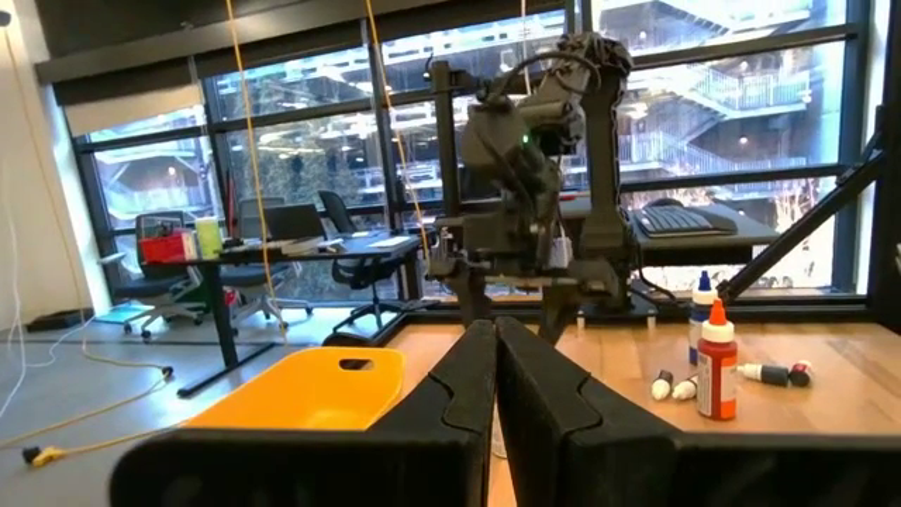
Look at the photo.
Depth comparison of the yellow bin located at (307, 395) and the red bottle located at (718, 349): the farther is the yellow bin.
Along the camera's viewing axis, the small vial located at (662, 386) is 49.9 centimetres out.
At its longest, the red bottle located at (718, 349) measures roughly 11.7 centimetres.
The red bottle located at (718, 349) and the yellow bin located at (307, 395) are 43.0 centimetres apart.
